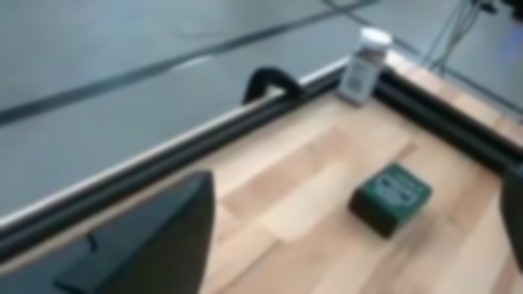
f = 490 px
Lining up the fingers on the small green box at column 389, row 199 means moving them seven centimetres to the right and twenty-two centimetres down.
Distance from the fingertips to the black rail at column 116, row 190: thirty-nine centimetres.
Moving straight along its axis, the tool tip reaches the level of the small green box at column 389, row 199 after thirty-six centimetres.
